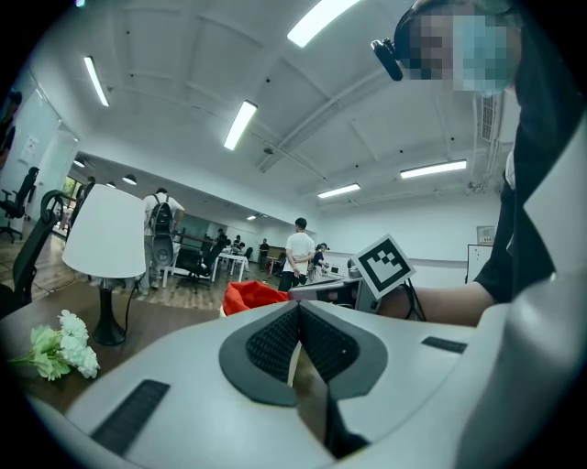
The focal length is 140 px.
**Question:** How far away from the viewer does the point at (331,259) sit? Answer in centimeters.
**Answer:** 457.2 cm

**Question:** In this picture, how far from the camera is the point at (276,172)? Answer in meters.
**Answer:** 4.005 m

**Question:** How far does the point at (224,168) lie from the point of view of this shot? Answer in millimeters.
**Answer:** 3353 mm

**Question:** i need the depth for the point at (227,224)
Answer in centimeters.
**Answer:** 500.5 cm

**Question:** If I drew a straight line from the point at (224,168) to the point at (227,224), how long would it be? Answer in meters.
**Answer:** 2.306 m

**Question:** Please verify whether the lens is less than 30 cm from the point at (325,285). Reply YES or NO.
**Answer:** YES

